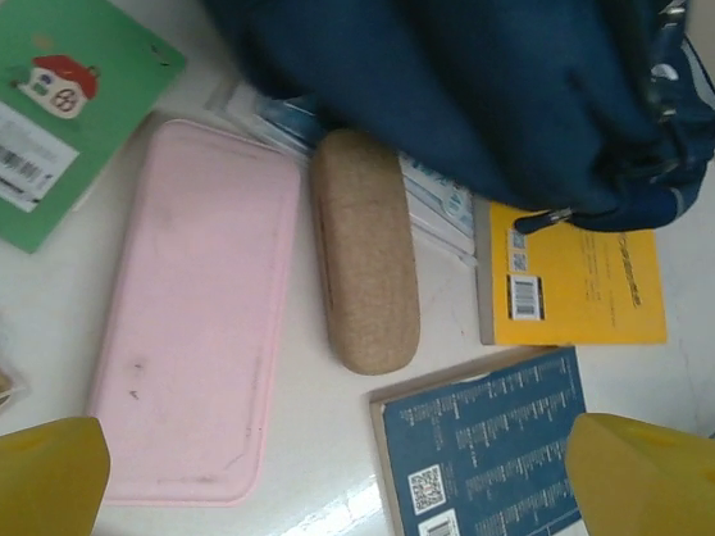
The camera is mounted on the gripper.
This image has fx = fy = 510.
### If the photo were rotated 180 degrees, which side would the pink case @ x=181, y=398 end up on, right or left?
right

### Should a hand pushing the green card @ x=33, y=103 toward the gripper rest on its left side, camera's view?
yes

